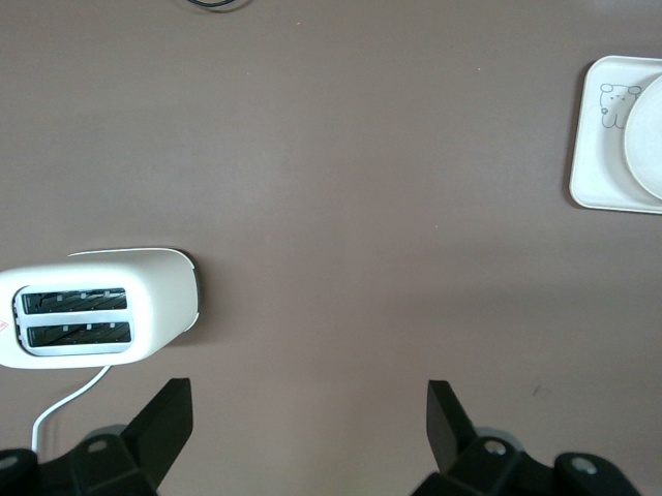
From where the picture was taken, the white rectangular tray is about 61 cm away.
